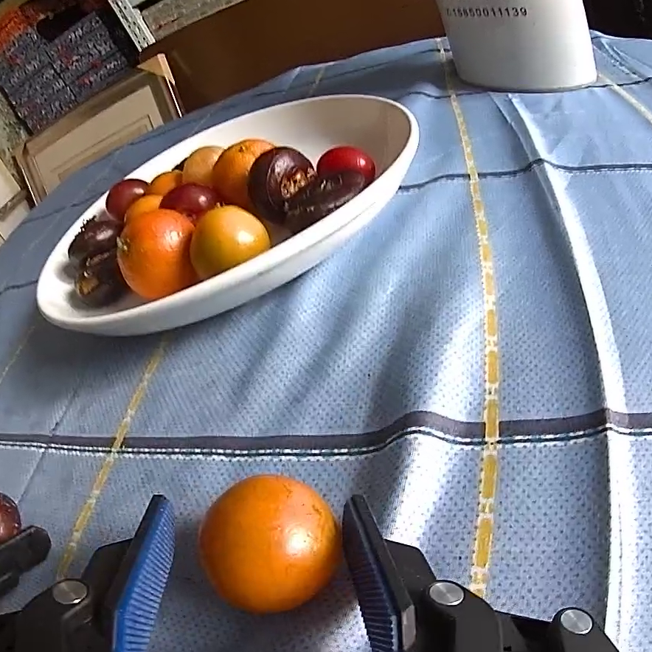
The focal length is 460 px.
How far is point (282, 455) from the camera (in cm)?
15.7
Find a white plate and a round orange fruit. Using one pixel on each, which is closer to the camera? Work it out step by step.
White plate: at (374, 124), depth ≈ 25.2 cm
Round orange fruit: at (226, 237), depth ≈ 18.9 cm
Depths: 18.9 < 25.2
Closer to the camera: round orange fruit
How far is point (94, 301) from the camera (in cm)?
24.6
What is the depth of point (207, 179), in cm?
25.8
